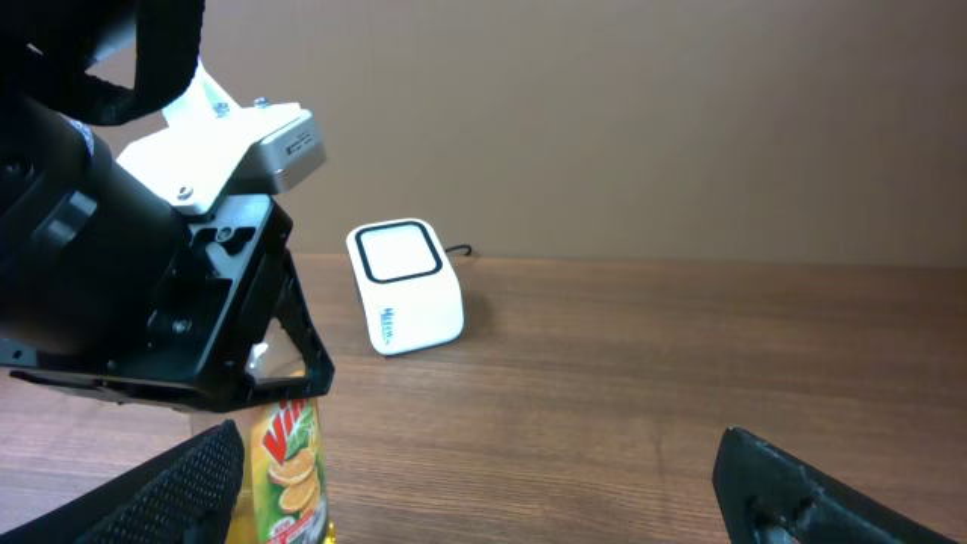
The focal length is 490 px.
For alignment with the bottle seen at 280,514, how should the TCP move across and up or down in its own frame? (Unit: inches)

left by 3 and down by 5

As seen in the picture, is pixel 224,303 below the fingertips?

no

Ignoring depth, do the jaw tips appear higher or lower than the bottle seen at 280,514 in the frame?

higher

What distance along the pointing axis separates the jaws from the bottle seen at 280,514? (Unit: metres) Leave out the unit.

0.08

